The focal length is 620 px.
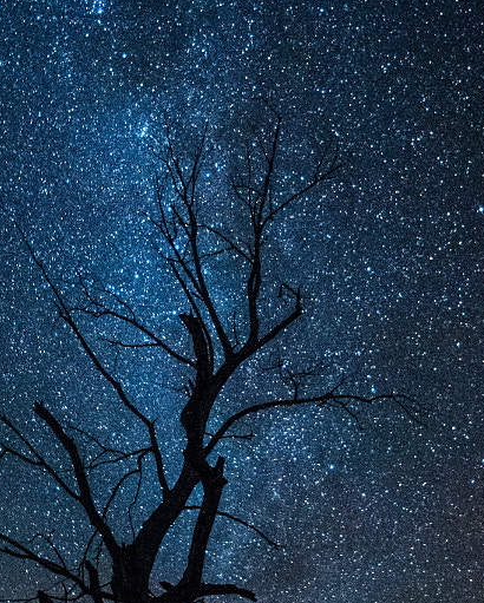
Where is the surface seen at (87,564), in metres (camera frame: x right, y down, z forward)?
(-1.25, 2.16, 4.76)

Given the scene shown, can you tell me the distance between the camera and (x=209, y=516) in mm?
5305

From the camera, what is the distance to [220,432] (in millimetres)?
5579

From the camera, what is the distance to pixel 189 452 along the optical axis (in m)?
5.45

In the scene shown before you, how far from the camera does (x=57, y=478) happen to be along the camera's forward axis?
478 centimetres

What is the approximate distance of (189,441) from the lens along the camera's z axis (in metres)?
5.53

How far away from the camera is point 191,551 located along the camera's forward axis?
5.17 m

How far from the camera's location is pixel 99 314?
5.97m

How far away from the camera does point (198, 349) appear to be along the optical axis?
5.93 m

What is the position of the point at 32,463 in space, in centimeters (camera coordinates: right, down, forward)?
(-172, 135, 483)

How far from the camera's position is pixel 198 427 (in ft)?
18.4
